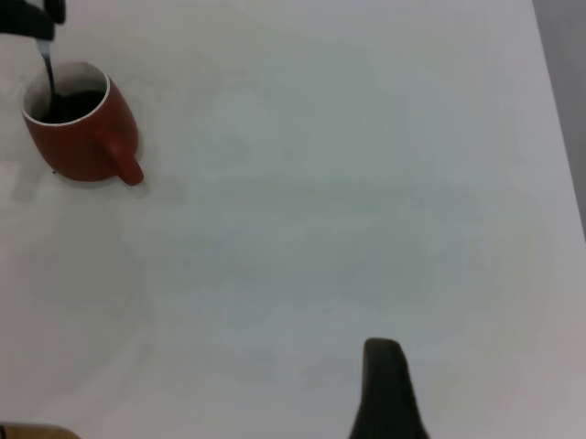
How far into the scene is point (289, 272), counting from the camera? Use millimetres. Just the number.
509
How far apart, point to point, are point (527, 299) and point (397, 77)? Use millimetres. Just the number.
278
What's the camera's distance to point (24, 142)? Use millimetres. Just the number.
577
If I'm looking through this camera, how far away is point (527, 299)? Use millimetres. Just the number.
498
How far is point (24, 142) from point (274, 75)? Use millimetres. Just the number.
272
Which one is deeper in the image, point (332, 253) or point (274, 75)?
point (274, 75)
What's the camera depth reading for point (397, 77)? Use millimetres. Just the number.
624
